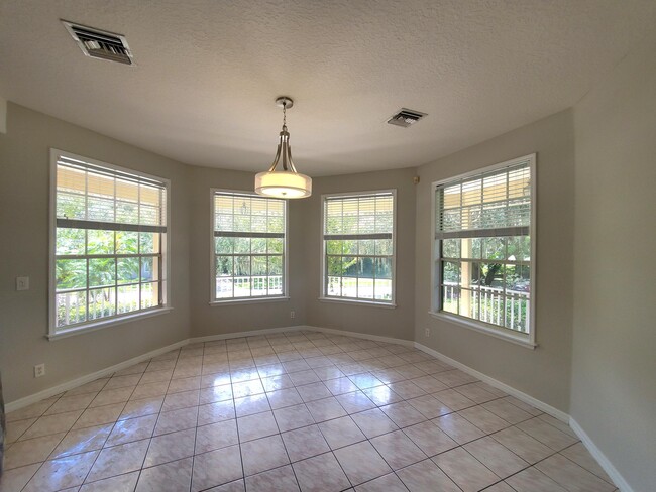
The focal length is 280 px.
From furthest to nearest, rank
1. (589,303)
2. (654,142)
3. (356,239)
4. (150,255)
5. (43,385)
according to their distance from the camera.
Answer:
(356,239), (150,255), (43,385), (589,303), (654,142)

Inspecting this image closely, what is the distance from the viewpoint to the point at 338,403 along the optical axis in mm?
2645

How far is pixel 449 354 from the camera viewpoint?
358 centimetres

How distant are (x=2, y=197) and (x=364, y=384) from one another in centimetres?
376

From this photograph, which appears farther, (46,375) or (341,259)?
(341,259)

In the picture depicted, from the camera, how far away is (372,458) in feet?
6.42

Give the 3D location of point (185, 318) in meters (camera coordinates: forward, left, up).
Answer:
(4.16, 2.12, -1.07)

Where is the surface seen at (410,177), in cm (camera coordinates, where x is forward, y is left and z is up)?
(420, -123, 102)

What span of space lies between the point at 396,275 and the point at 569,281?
7.11 feet

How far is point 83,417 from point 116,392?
42 cm

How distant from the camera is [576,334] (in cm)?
230

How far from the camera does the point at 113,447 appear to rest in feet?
6.66

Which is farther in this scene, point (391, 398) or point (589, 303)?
point (391, 398)

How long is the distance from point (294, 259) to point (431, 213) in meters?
2.33

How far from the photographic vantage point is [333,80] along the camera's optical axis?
6.66ft

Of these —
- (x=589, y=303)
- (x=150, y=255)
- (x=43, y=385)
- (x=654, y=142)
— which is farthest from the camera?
(x=150, y=255)

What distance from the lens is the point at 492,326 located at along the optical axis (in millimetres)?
3094

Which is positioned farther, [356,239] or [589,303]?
[356,239]

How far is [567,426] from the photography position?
2.33 m

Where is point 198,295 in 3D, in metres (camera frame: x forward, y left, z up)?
(4.26, 1.97, -0.76)

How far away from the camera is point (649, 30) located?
1.54m

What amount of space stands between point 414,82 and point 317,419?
2797 mm

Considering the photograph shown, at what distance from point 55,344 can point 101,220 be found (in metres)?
1.32
